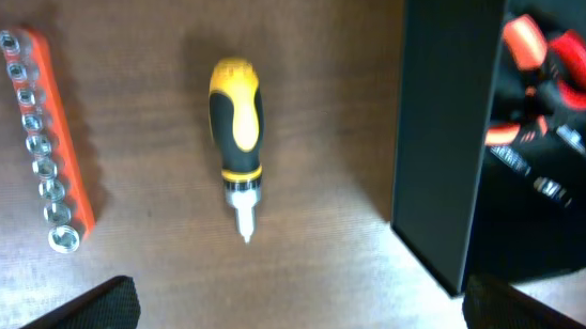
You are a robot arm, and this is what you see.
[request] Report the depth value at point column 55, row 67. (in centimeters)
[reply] 19.1 centimeters
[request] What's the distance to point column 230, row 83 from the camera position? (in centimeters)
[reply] 18.1 centimeters
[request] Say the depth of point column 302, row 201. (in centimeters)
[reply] 24.3 centimeters
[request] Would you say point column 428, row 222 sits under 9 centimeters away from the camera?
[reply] Nope
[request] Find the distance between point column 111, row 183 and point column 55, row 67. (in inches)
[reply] 2.8 inches
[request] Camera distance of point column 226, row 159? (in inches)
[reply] 7.9 inches
